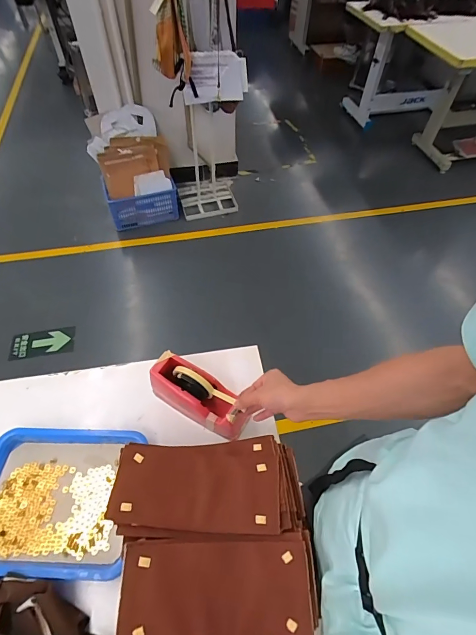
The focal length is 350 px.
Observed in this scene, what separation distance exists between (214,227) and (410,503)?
1828 millimetres

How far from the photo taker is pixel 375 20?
2125 mm

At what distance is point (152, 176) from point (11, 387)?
1365mm

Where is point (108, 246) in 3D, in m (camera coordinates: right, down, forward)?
(-0.689, -0.379, 1.856)

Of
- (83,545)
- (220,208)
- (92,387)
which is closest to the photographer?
(83,545)

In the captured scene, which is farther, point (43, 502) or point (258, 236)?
point (258, 236)

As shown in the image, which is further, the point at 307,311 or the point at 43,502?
the point at 307,311

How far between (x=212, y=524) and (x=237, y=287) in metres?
1.787

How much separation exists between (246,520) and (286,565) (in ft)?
0.251

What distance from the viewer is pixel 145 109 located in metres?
1.721

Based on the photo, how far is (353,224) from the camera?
6.756ft

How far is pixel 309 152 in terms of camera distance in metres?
2.364

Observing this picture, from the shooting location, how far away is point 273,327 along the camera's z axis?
95.56 inches

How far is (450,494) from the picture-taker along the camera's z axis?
0.262 meters

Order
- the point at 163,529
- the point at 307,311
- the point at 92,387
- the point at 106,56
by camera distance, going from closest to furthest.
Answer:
the point at 163,529 → the point at 92,387 → the point at 106,56 → the point at 307,311

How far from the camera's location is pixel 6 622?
482mm

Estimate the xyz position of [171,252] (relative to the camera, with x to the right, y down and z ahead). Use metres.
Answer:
(-0.372, -0.361, 1.943)

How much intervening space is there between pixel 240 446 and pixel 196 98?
1.533m

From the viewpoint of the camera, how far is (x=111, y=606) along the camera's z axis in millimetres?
528

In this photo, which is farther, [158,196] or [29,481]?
[158,196]

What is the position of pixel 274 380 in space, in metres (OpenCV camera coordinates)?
(0.060, 0.103, 0.573)

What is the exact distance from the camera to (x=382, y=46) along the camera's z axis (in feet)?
7.136

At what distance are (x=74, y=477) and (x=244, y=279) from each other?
171.6 cm
